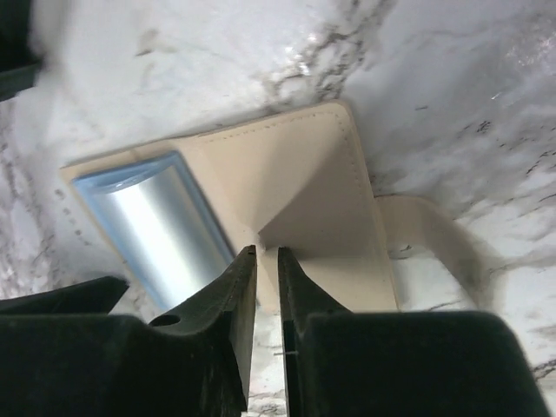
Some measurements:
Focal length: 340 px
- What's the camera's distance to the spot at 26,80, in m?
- That's 0.14 metres.
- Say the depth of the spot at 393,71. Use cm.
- 10 centimetres from the camera.
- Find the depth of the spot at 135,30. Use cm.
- Roughly 12 centimetres from the viewpoint.
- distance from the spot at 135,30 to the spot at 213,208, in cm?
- It comes to 8 centimetres.
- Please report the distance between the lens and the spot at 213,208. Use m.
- 0.16 metres, roughly.
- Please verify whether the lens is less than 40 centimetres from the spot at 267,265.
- Yes
